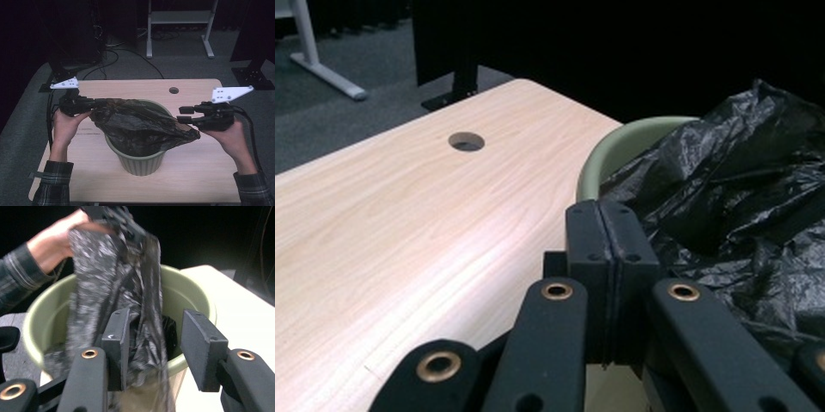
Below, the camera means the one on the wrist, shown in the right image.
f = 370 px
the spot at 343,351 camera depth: 29.1 centimetres
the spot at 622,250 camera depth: 8.5 centimetres
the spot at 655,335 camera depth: 7.4 centimetres
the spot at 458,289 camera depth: 35.0 centimetres
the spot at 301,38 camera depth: 175.6 centimetres
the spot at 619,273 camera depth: 8.1 centimetres
